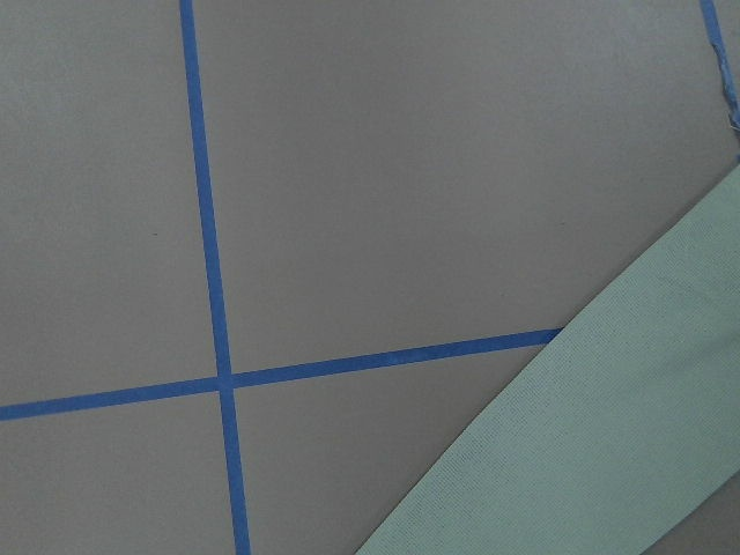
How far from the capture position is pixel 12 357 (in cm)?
38.0

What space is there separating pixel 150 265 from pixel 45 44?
0.192 metres

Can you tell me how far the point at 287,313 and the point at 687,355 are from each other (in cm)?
28.5

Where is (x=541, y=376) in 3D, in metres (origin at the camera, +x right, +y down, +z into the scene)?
(0.120, 0.067, 0.378)

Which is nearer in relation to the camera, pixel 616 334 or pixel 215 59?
pixel 616 334

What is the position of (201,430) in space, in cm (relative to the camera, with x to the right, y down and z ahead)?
(-11.7, 10.4, 37.4)

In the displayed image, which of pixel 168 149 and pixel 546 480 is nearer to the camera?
pixel 546 480

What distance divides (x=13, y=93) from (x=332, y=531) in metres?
0.398

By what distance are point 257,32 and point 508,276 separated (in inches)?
10.38

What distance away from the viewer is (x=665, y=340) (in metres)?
0.381

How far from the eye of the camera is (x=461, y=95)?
404mm

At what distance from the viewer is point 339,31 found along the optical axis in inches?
16.13

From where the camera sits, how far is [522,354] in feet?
1.251

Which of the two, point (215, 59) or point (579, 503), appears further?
point (215, 59)

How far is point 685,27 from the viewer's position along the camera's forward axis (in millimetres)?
412

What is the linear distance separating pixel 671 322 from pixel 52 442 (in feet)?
1.454

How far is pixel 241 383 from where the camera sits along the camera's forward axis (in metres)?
0.378

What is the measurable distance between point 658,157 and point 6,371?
49.7 centimetres

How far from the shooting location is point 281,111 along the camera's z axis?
1.318 feet

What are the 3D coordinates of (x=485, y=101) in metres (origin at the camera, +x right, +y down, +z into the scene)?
(0.086, -0.135, 0.404)

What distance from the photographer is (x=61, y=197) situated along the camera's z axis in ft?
1.291
